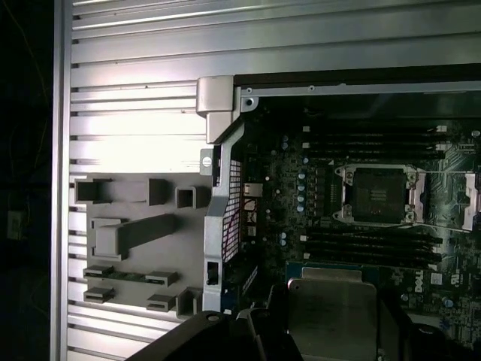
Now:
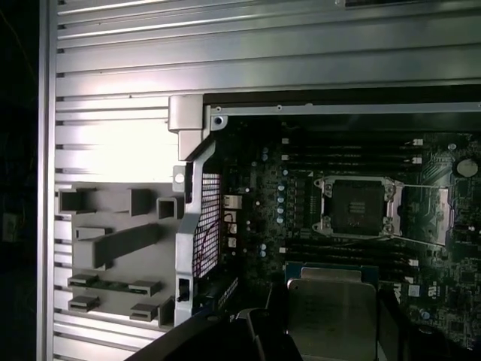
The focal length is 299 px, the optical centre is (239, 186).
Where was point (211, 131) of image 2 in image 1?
[241, 112]
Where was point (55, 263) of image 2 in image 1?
[70, 254]
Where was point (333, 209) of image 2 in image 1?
[354, 197]
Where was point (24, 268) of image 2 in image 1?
[29, 266]
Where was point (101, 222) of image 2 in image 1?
[116, 212]
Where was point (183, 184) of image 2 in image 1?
[211, 168]
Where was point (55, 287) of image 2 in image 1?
[69, 279]
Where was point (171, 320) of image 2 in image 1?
[189, 310]
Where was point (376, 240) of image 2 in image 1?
[398, 228]
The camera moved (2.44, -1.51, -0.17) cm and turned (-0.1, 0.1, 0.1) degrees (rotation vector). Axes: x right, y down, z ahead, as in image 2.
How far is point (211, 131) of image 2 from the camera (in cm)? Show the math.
Same point in image 1: (241, 112)
Lens distortion: small
Without the rotation = (241, 112) rotated by (0.1, -0.1, -0.1) degrees = (240, 111)
Disparity in x = 240 - 211 = 29 px
Pixels from centre = 240 - 239 = 1 px
Depth = (focal length · move right - pixels from centre · move ahead) / disparity = (299 · 2.44 - 1 · (-0.17)) / 29 = (729.56 - (-0.17)) / 29 = 729.73 / 29 = 25.2 cm
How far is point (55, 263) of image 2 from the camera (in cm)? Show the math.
Same point in image 1: (70, 254)
Lens distortion: small
Without the rotation = (70, 254) rotated by (0.1, -0.1, -0.1) degrees = (69, 254)
Disparity in x = 69 - 55 = 14 px
Pixels from centre = 69 - 239 = -170 px
Depth = (focal length · move right - pixels from centre · move ahead) / disparity = (299 · 2.44 - (-170) · (-0.17)) / 14 = (729.56 - 28.9) / 14 = 700.66 / 14 = 50.0 cm
